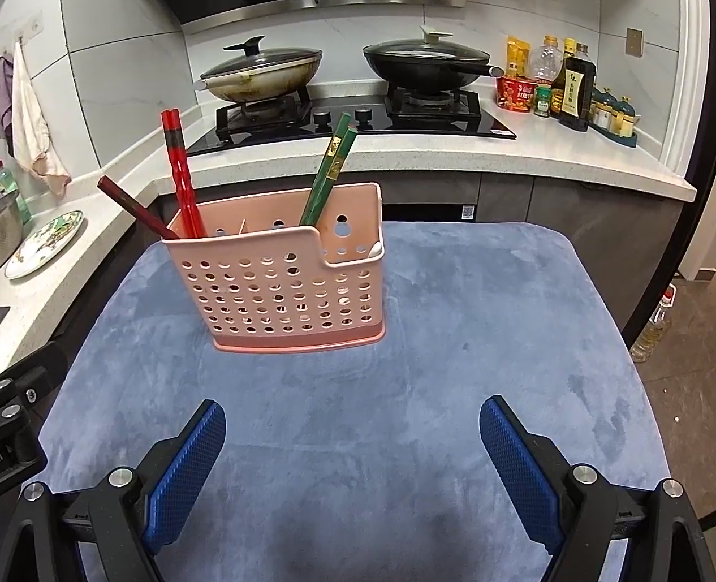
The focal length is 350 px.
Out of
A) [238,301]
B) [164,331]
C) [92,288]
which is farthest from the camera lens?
[92,288]

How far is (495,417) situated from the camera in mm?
101

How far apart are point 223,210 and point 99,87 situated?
2.155ft

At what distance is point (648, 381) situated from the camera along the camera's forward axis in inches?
40.74

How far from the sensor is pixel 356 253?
1.117 feet

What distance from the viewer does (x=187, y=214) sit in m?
0.29

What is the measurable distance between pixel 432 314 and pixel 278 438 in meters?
0.21

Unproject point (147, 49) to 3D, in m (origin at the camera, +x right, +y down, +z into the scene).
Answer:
(-0.589, -0.697, 0.679)

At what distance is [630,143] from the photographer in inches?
28.99

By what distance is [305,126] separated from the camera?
0.75 meters

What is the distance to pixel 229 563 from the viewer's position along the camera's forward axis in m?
0.20

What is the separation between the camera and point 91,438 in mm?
271

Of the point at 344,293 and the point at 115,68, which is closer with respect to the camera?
the point at 344,293

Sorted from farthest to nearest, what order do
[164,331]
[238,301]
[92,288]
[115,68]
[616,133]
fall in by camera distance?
[616,133]
[115,68]
[92,288]
[164,331]
[238,301]

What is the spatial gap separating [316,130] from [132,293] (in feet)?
1.69

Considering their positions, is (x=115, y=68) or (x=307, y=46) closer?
(x=115, y=68)

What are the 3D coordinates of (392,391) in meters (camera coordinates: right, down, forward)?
(0.032, 0.092, 0.311)

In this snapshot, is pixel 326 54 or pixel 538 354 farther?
pixel 326 54

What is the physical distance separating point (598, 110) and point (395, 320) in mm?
1038

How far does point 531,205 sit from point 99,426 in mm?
831

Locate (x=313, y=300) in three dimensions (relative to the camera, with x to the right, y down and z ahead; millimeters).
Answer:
(-39, 8, 307)

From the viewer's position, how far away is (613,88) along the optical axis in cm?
82.0

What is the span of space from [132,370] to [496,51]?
1.28 meters
